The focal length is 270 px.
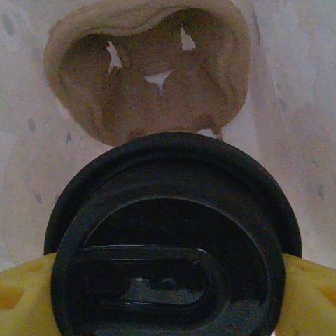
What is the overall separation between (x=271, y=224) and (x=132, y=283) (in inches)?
1.88

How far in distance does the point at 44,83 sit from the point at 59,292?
7.03 inches

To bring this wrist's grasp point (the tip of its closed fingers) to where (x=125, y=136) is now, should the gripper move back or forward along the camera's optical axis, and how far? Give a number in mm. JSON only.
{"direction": "forward", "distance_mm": 93}

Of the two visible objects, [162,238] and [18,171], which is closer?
[162,238]

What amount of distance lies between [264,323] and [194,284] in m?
0.025

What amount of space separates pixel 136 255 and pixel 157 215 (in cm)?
1.3

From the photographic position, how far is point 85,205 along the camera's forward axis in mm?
77

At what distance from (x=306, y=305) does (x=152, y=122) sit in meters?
0.141

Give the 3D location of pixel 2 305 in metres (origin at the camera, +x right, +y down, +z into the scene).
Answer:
(-0.042, 0.035, 0.070)

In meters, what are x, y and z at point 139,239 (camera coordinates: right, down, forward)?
(-0.008, 0.020, 0.078)

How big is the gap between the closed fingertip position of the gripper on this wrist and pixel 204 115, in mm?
112

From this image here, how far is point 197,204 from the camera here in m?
0.074

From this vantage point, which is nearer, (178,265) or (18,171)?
(178,265)

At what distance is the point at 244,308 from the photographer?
0.079 m

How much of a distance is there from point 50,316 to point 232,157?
2.72 inches

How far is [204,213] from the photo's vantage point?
75 millimetres

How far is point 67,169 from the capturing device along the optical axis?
0.222m

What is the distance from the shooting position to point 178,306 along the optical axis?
81 mm

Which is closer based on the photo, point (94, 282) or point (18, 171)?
point (94, 282)

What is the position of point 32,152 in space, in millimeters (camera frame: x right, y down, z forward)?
(-110, -12, 222)

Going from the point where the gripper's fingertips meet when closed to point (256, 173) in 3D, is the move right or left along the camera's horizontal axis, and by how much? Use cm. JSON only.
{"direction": "right", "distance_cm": 2.6}

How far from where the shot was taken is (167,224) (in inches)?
3.01

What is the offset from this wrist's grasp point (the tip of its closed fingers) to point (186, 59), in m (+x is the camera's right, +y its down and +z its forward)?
(0.010, -0.103, 0.078)

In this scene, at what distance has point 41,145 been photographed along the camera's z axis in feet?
0.723

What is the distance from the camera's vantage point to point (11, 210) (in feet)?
0.767
